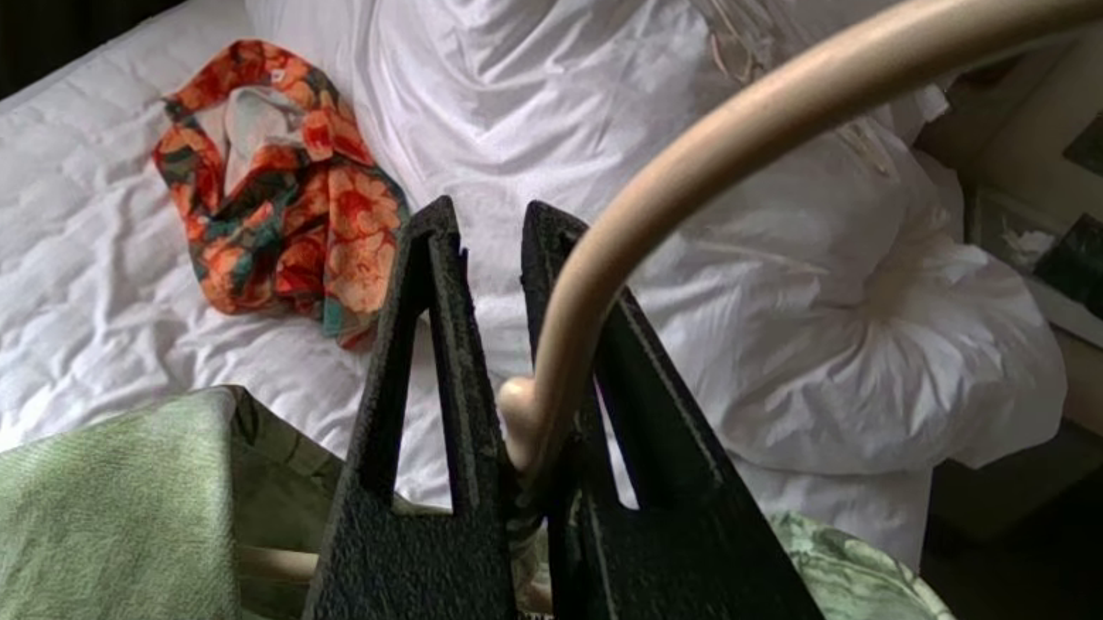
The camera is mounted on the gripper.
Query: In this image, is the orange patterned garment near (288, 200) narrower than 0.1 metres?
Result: No.
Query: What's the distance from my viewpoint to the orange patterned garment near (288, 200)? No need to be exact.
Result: 96 centimetres.
